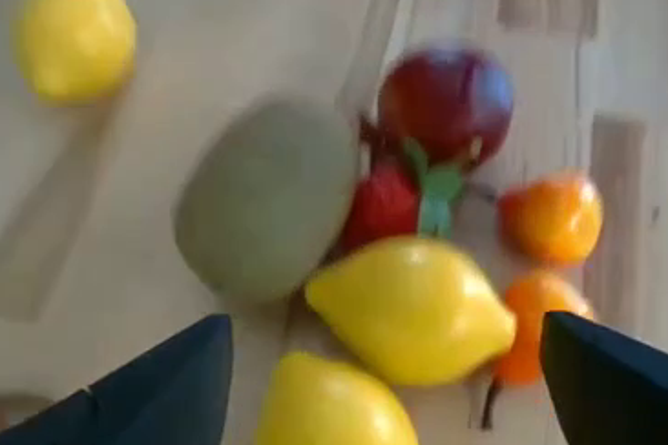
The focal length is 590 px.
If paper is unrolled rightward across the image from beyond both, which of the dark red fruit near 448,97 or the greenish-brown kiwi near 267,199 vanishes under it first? The greenish-brown kiwi
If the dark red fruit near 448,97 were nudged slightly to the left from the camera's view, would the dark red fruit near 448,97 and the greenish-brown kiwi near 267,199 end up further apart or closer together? Closer together
